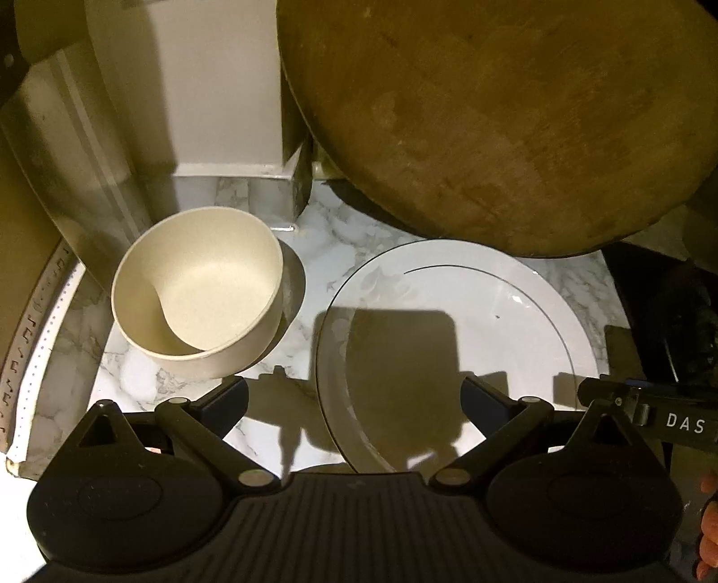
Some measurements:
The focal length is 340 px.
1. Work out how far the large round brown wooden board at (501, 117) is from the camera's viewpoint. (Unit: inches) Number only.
6.9
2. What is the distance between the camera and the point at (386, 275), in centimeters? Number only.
23.5
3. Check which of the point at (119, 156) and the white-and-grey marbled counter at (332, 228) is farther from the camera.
white-and-grey marbled counter at (332, 228)
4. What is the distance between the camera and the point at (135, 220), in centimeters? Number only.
21.9
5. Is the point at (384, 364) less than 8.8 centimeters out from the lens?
No
